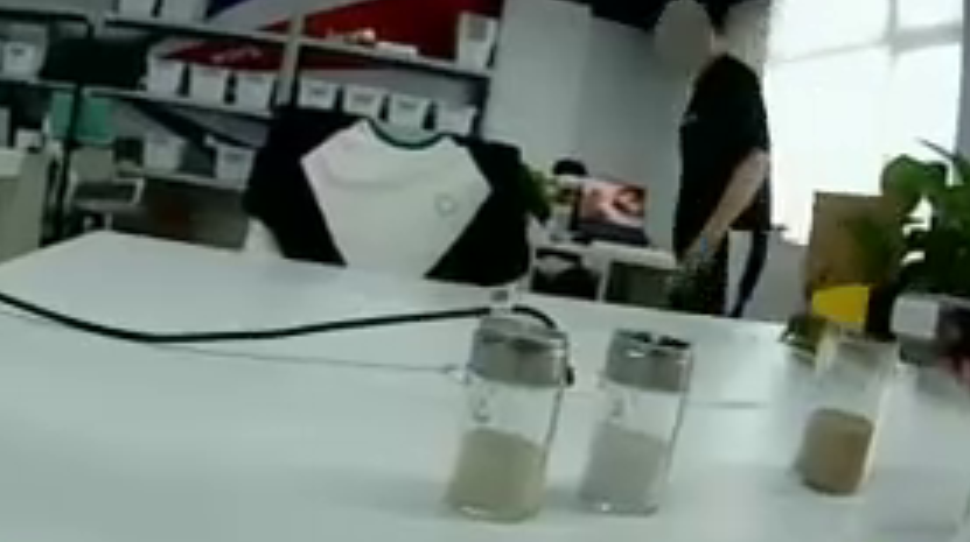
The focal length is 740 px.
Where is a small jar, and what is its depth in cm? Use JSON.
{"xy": [516, 361], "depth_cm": 32.3}
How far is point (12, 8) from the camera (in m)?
4.429
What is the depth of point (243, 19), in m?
4.881
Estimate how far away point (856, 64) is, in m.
3.183
